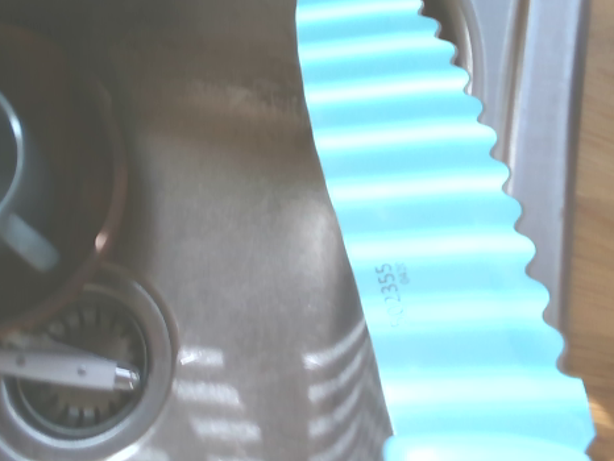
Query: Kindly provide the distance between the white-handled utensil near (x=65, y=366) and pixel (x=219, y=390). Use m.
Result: 0.092m
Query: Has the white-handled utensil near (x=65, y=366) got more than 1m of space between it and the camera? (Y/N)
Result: N
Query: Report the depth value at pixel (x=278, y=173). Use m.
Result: 0.509m
